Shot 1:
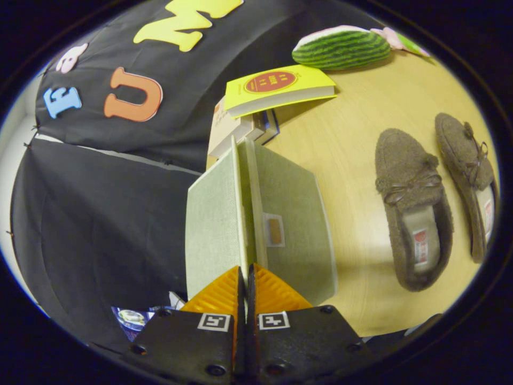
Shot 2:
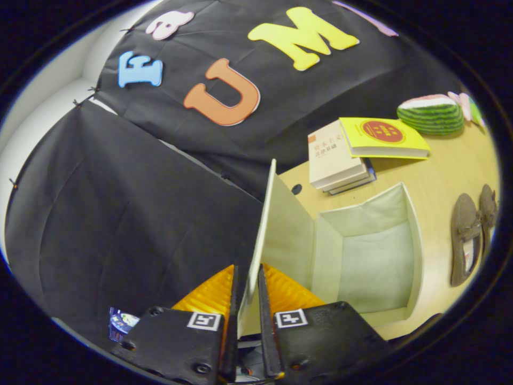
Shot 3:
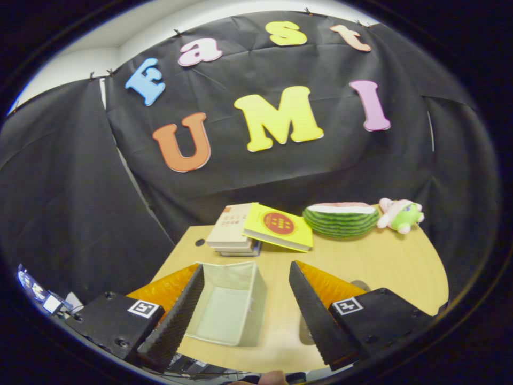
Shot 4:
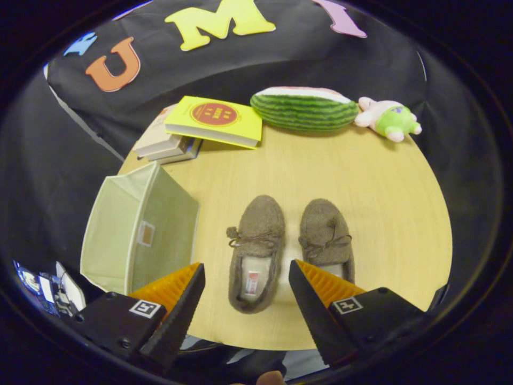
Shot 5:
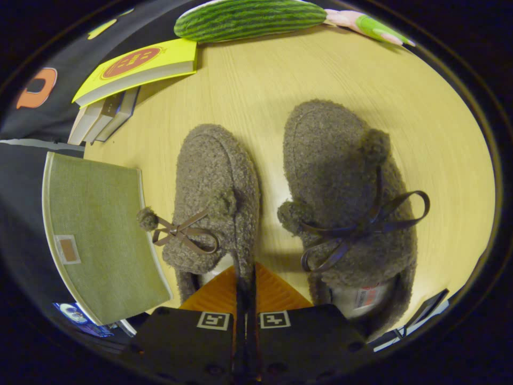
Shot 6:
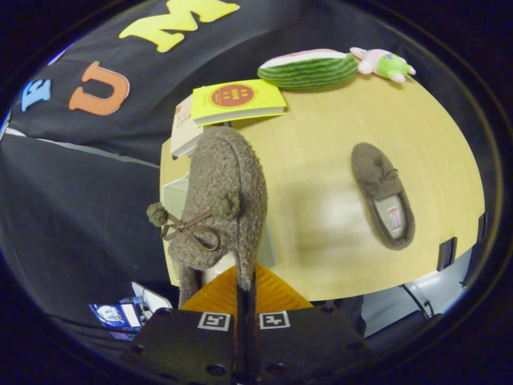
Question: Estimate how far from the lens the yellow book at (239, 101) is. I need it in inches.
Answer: The yellow book at (239, 101) lies at roughly 17.0 inches from the camera.

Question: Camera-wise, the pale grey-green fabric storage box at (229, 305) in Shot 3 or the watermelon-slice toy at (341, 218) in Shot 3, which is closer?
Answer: The nearer to the camera, of the pale grey-green fabric storage box at (229, 305) in Shot 3 and the watermelon-slice toy at (341, 218) in Shot 3, is the pale grey-green fabric storage box.

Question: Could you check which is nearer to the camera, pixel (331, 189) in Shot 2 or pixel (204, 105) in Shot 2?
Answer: In the depth comparison of pixel (331, 189) in Shot 2 and pixel (204, 105) in Shot 2, the closer one is pixel (331, 189) in Shot 2.

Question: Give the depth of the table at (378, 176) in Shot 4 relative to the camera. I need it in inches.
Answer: Looking through the camera, the table at (378, 176) in Shot 4 is about 13.7 inches away.

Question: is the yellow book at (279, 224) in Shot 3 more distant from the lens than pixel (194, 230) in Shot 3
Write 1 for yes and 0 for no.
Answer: 0

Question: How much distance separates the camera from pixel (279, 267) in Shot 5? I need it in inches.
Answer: Pixel (279, 267) in Shot 5 is at a depth of 6.9 inches.

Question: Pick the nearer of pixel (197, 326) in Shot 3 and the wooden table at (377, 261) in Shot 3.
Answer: Comparing pixel (197, 326) in Shot 3 and the wooden table at (377, 261) in Shot 3, the smaller distance from the camera belongs to pixel (197, 326) in Shot 3.

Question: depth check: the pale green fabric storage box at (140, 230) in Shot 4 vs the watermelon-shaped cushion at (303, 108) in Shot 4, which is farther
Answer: Comparing how far the pale green fabric storage box at (140, 230) in Shot 4 and the watermelon-shaped cushion at (303, 108) in Shot 4 are from the camera, the farther is the watermelon-shaped cushion.

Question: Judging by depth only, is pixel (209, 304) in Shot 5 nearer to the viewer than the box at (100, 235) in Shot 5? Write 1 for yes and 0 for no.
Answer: 1

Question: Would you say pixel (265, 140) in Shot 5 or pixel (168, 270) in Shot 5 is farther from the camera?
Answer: Of the two, pixel (265, 140) in Shot 5 and pixel (168, 270) in Shot 5, the farther is pixel (168, 270) in Shot 5.

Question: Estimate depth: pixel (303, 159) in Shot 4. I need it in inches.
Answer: Pixel (303, 159) in Shot 4 appears at a camera distance of 16.6 inches.

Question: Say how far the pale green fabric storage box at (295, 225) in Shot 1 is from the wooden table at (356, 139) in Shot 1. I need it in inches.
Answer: Straight-line distance, the pale green fabric storage box at (295, 225) in Shot 1 to the wooden table at (356, 139) in Shot 1: 8.9 inches.

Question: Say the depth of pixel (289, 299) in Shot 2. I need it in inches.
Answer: Seen from the camera, pixel (289, 299) in Shot 2 lies at a depth of 3.2 inches.

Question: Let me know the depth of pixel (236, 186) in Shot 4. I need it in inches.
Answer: The camera sees pixel (236, 186) in Shot 4 at a depth of 16.6 inches.

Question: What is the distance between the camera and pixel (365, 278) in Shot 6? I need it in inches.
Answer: The range from the camera to pixel (365, 278) in Shot 6 is 11.3 inches.

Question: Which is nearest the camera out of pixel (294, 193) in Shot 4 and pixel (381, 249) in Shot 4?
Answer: Measured from the camera, the closer of pixel (294, 193) in Shot 4 and pixel (381, 249) in Shot 4 is pixel (381, 249) in Shot 4.

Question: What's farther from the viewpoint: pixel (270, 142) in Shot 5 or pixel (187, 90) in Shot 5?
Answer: Comparing how far pixel (270, 142) in Shot 5 and pixel (187, 90) in Shot 5 are from the camera, the farther is pixel (187, 90) in Shot 5.

